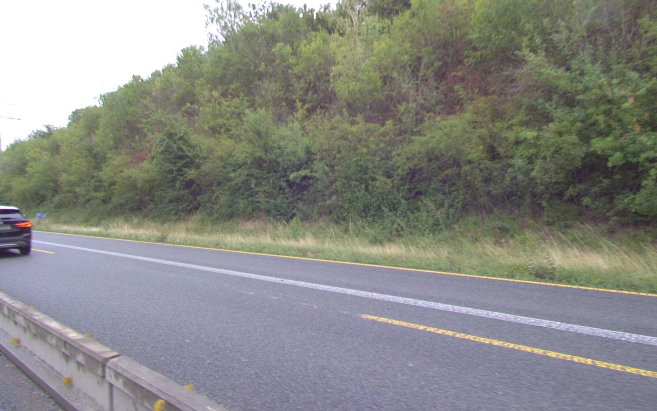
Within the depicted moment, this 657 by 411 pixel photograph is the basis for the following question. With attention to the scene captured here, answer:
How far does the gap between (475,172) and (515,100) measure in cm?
341

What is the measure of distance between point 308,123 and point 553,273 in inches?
594

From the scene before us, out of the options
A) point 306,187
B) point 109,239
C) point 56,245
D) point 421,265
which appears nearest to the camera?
point 421,265

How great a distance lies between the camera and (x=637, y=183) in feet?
34.1

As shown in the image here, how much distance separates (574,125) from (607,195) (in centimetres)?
202

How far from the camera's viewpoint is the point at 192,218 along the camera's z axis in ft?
75.5

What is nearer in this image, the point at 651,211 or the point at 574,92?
the point at 651,211

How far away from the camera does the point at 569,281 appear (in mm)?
7811

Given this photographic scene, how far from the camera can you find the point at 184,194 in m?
22.8

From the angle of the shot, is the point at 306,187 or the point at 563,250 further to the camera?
the point at 306,187

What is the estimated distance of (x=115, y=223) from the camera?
26.9 m

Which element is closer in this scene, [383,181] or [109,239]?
[383,181]

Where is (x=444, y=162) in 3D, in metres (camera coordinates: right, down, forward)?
(3.92, -1.39, 14.34)

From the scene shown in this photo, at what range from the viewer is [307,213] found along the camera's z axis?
56.1ft

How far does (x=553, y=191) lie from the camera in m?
11.7

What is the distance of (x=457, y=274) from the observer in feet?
28.9

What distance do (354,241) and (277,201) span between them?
5.72 m

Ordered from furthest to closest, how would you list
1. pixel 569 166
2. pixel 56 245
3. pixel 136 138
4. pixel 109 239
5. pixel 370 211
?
pixel 136 138 → pixel 109 239 → pixel 370 211 → pixel 56 245 → pixel 569 166

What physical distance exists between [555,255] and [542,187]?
5.94ft

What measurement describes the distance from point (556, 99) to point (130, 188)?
81.0 feet

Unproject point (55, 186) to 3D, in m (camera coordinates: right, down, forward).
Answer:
(-25.16, -1.73, 38.99)

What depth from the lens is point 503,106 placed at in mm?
13029

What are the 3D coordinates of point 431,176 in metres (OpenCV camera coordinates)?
(3.37, -0.91, 13.82)
